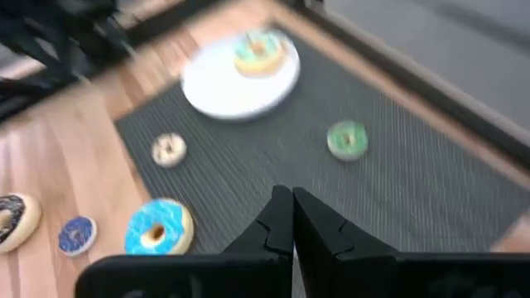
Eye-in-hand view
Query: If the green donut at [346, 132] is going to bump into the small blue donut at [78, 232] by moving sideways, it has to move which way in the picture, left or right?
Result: left
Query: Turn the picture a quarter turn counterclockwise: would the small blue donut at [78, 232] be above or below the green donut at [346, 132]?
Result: below
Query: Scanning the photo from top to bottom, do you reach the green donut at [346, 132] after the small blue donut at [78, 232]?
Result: no
